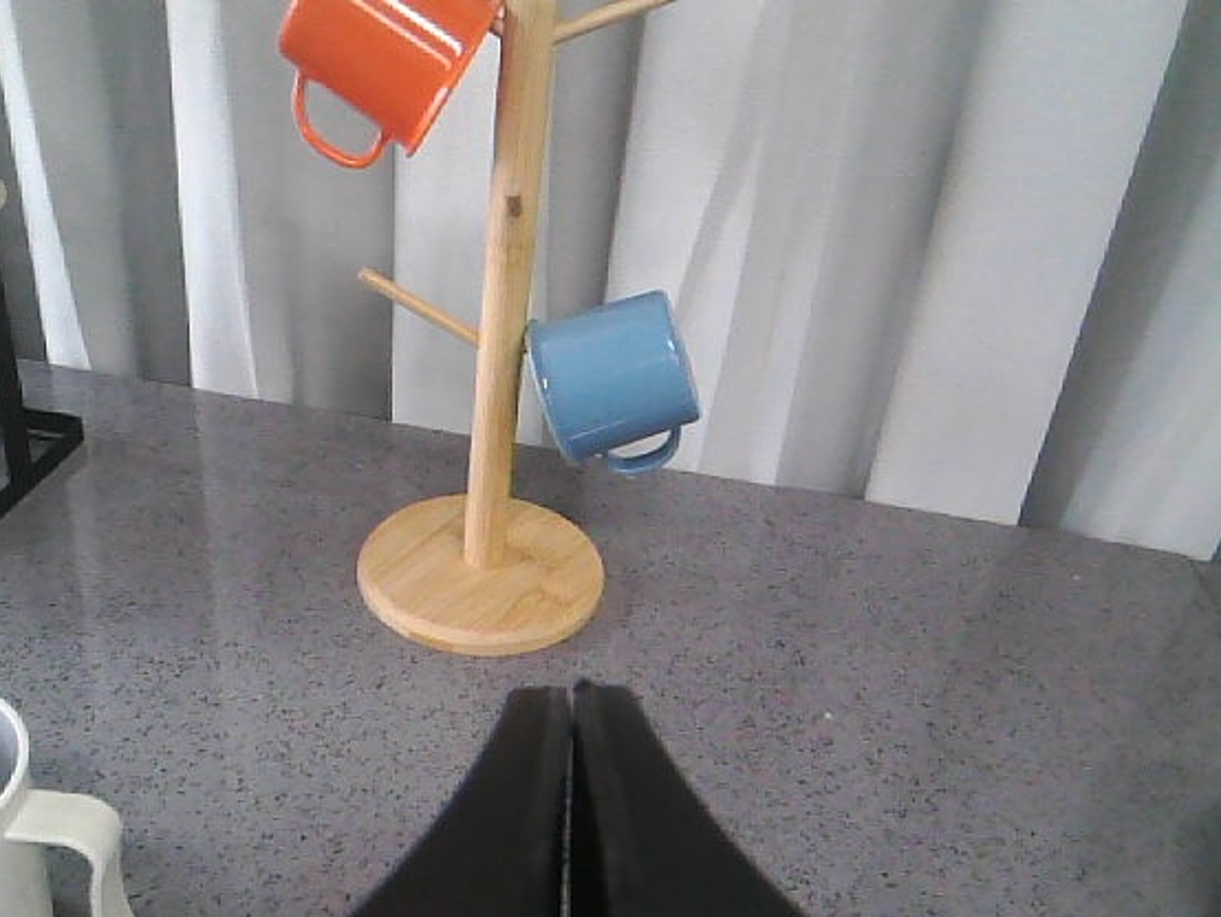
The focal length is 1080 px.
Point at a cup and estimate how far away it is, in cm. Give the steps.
Location: (613, 384)
Edges: (543, 409), (690, 370)
Size in the image = sqrt((690 - 543)^2 + (409 - 370)^2) = 152 px
True size: about 6.9 cm
Depth = focal length * true size / size in the image = 1080 * 6.9 / 152 = 49.0 cm
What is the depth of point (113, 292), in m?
0.725
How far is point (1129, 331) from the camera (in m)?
0.627
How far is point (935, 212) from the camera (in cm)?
60.4
